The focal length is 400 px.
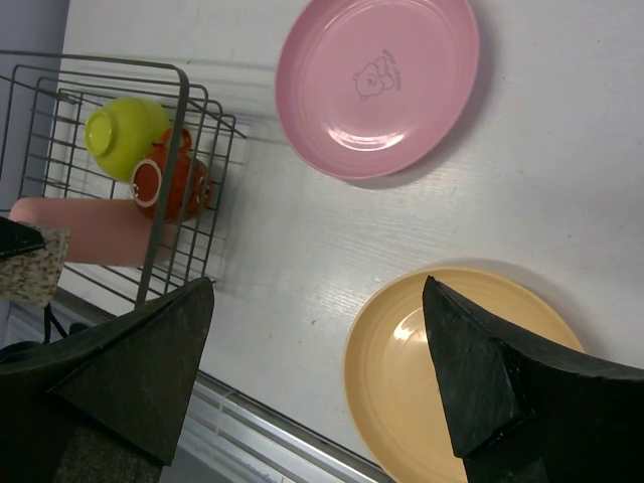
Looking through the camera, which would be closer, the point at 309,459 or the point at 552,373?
the point at 552,373

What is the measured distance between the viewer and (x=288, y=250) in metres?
0.428

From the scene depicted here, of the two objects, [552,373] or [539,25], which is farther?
[539,25]

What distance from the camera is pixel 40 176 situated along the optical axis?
2.152 feet

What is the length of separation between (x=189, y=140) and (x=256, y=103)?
0.292 ft

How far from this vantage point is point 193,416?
0.488 metres

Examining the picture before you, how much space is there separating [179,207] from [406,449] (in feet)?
1.066

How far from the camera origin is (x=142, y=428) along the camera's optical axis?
0.312 ft

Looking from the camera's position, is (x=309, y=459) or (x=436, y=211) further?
(x=309, y=459)

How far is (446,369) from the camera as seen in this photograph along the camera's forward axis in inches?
4.64

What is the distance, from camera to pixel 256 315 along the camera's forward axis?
0.447 metres

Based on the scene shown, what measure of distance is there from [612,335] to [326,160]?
0.280m

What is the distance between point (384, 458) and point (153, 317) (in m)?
0.318

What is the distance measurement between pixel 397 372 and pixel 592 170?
0.764 feet

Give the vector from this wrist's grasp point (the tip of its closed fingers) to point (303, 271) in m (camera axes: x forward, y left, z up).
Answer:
(0.270, 0.023, -0.015)

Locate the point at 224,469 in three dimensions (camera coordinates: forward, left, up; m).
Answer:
(0.463, 0.124, -0.271)

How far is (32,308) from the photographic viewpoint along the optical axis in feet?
2.175

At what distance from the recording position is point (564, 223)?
0.308 metres

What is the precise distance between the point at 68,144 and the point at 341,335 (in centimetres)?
52.4

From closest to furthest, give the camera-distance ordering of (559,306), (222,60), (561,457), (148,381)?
(561,457) < (148,381) < (559,306) < (222,60)

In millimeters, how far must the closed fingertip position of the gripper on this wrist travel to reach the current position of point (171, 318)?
55

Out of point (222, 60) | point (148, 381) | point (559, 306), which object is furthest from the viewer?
point (222, 60)

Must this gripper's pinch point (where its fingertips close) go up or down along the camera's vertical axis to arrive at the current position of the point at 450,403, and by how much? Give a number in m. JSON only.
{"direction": "down", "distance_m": 0.029}

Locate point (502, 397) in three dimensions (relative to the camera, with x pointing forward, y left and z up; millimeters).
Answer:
(79, -35, -32)

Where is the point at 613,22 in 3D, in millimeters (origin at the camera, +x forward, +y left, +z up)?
(294, -213, 163)

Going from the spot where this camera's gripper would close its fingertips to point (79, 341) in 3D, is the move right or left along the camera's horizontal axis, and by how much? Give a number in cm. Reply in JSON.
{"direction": "left", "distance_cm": 5.0}

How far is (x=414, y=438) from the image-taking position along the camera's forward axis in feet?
1.169
